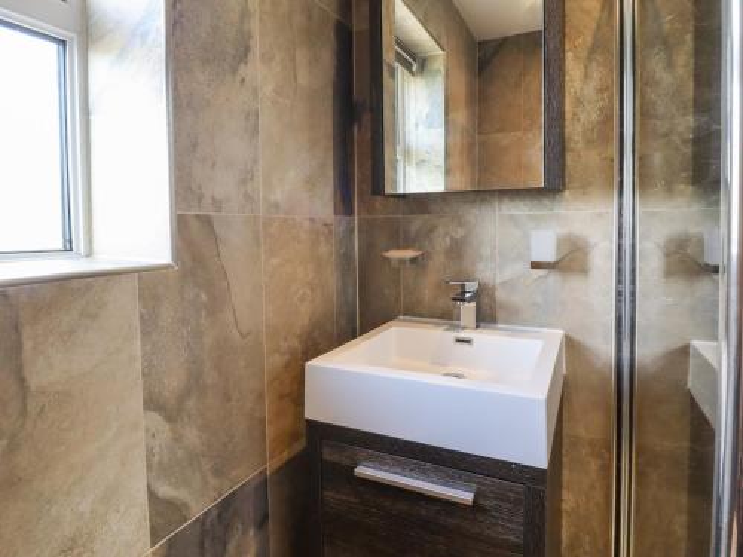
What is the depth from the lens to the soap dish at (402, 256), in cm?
145.5
